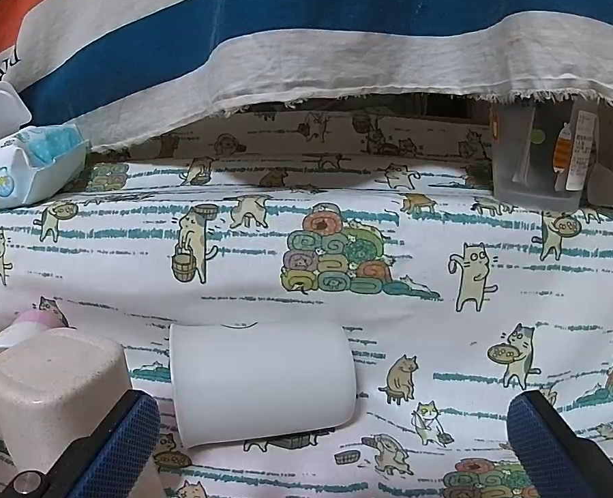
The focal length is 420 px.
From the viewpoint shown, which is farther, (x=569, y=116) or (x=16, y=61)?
(x=16, y=61)

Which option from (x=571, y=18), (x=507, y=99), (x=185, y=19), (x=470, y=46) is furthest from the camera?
(x=185, y=19)

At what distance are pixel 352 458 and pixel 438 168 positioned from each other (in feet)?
0.856

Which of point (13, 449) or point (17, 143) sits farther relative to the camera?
point (17, 143)

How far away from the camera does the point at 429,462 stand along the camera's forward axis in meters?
0.239

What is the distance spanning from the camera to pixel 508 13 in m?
0.213

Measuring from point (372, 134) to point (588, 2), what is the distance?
0.872 feet

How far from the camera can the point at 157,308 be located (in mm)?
298

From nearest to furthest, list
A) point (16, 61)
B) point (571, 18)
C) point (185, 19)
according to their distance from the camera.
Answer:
1. point (571, 18)
2. point (185, 19)
3. point (16, 61)

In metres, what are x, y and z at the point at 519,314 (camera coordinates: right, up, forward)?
(0.162, -0.049, 0.288)

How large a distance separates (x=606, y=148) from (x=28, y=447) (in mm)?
529

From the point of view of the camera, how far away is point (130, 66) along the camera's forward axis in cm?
32.3

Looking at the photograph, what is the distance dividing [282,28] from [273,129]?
7.66 inches

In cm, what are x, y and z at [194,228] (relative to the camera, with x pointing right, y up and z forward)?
(-7.9, 1.5, 28.9)

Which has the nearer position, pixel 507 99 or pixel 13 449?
pixel 13 449

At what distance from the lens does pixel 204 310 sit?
0.293 metres

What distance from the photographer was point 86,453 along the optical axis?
7.6 cm

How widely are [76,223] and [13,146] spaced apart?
10.0 centimetres

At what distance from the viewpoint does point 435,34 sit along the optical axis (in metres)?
0.279

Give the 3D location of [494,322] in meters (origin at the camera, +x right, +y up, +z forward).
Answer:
(0.142, -0.055, 0.291)

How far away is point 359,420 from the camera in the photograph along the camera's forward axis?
0.276 metres

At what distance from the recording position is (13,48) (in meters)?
0.335

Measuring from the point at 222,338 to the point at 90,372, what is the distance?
98 mm
